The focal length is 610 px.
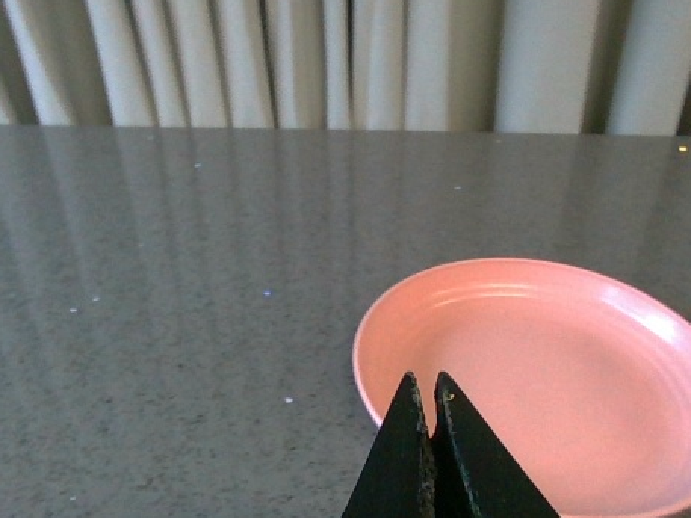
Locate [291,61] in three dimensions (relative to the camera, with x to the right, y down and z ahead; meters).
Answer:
(-0.059, -0.215, 0.653)

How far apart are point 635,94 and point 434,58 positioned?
0.753ft

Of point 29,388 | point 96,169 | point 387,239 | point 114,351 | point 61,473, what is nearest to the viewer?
point 61,473

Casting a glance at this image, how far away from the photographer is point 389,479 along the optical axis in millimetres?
73

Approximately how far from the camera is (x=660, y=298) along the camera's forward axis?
407mm

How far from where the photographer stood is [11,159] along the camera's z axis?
63.0cm

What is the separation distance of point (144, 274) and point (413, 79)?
0.371 metres

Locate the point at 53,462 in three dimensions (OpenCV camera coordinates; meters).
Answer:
(-0.140, 0.098, 0.291)

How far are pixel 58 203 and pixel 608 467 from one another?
48.3 centimetres

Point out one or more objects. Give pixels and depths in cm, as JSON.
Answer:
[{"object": "plate", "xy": [549, 384], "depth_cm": 32.8}]

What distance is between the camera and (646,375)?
326 mm

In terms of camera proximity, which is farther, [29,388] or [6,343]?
[6,343]

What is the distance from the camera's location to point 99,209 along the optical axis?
531 mm

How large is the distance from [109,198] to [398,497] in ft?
1.748

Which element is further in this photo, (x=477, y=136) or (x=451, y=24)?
(x=477, y=136)

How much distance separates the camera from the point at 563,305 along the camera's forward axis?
0.380m

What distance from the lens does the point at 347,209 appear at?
0.530m

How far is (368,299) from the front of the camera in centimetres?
40.7
